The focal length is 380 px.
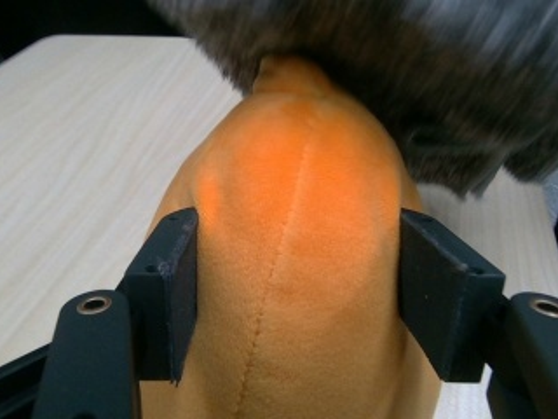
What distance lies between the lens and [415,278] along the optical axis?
0.09 m

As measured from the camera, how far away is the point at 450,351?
74 millimetres

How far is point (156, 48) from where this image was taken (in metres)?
0.47

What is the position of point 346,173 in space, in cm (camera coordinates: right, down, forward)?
(1.6, -0.9, 9.2)

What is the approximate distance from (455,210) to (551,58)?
0.538 feet

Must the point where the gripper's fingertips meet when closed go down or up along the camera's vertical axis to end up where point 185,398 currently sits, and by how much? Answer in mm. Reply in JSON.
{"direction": "down", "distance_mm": 37}

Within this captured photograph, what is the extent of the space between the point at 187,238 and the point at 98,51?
49.0 cm

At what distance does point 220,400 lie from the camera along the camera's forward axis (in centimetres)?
8.2

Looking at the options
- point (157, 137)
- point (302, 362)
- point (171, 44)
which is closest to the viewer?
point (302, 362)

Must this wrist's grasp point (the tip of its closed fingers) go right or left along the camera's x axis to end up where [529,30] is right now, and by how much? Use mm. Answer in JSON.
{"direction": "right", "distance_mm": 55}

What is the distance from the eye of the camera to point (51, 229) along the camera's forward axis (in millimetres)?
260

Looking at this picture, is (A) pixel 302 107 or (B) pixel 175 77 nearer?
(A) pixel 302 107

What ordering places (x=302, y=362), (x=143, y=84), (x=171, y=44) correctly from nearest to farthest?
1. (x=302, y=362)
2. (x=143, y=84)
3. (x=171, y=44)

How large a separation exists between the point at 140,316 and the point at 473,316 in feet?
0.20

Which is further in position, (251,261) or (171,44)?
(171,44)

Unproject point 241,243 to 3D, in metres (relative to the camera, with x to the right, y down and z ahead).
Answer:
(-0.009, 0.008, 0.087)

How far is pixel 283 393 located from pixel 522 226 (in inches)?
8.53

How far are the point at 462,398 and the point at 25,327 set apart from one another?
231 mm

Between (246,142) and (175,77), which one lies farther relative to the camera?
(175,77)

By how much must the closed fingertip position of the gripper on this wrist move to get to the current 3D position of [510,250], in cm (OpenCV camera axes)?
(12.9, 1.7, 11.2)

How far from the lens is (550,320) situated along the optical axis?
6.3 centimetres

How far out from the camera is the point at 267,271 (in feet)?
0.28

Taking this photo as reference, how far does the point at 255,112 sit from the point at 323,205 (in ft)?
0.12

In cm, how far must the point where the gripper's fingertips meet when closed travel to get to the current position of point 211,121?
25.2

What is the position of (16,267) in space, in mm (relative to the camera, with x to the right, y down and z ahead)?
(-173, 39, 239)

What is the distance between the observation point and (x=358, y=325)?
8.4 cm

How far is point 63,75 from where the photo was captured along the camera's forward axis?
16.99 inches
